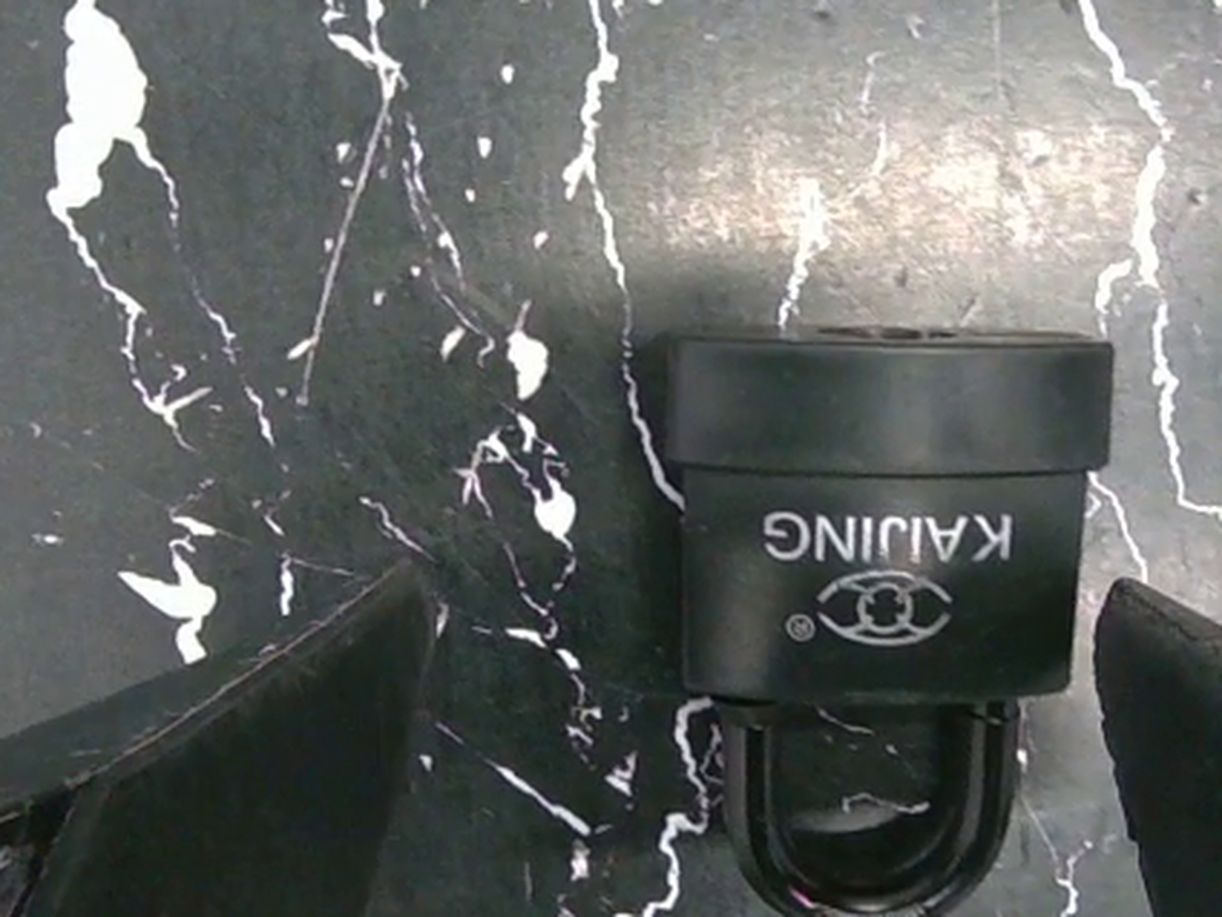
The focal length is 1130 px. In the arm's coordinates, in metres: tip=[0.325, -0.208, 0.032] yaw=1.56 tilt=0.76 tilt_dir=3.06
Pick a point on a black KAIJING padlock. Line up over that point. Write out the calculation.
Black KAIJING padlock: at (878, 524)
Where the gripper would land: (755, 605)
Offset right in the picture ≈ 0.015 m
Offset up in the picture ≈ 0.012 m
Picture right, in the arm's axes = (cos(yaw), sin(yaw)) = (cos(1.56), sin(1.56)) = (0.011, 1.000)
Picture up, in the arm's axes = (-sin(yaw), cos(yaw)) = (-1.000, 0.011)
Move = offset right · picture right + offset up · picture up = 0.015 · (0.011, 1.000) + 0.012 · (-1.000, 0.011) = (-0.012, 0.015) m
Target = tip + move = (0.325, -0.208) + (-0.012, 0.015) = (0.313, -0.193) m
Distance to move = √((-0.012)² + 0.015²) = 0.019 m
Lined up before the move (within 0.02 m)? 0.019 < 0.02, so yes
